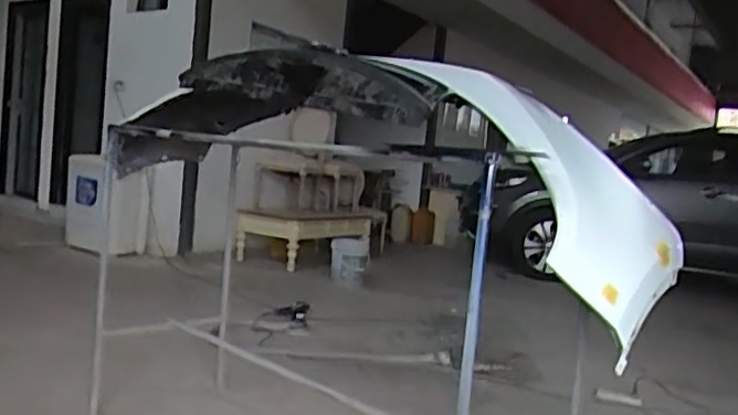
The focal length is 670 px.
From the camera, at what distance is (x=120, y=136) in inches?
88.84

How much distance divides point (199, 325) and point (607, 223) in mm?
1837

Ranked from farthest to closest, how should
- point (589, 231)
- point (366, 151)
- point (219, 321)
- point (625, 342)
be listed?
1. point (219, 321)
2. point (366, 151)
3. point (589, 231)
4. point (625, 342)

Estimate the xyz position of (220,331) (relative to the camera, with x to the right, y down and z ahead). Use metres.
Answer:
(-0.613, 0.512, 2.765)

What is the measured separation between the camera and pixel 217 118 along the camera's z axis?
9.215ft

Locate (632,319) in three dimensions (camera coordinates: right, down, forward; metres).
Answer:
(0.521, 0.222, 1.326)

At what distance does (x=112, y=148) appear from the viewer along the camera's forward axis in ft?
7.420

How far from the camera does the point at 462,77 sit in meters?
1.642

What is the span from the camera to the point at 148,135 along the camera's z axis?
2205 millimetres

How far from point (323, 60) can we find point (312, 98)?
0.107m

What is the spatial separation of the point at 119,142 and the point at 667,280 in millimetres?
1745

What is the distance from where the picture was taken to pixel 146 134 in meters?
2.207

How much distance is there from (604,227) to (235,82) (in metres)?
1.039

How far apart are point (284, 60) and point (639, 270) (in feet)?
3.323

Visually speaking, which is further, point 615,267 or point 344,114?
point 344,114

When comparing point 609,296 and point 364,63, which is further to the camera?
point 364,63

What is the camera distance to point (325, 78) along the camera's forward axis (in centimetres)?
173.4

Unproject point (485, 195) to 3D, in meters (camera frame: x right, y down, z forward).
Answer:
(0.233, -0.023, 1.343)

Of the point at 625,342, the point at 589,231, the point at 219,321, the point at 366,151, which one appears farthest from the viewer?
the point at 219,321

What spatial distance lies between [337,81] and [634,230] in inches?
31.70

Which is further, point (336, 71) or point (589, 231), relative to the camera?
point (336, 71)

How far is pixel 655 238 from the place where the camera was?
1.399m

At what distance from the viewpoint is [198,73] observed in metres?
1.966
